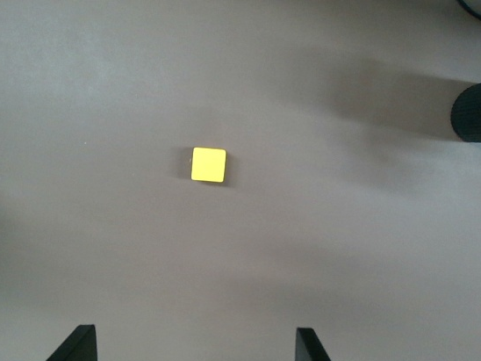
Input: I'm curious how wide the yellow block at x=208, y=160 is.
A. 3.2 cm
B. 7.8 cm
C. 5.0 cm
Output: C
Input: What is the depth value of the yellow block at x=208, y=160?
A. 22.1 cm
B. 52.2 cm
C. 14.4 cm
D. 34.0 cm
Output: B
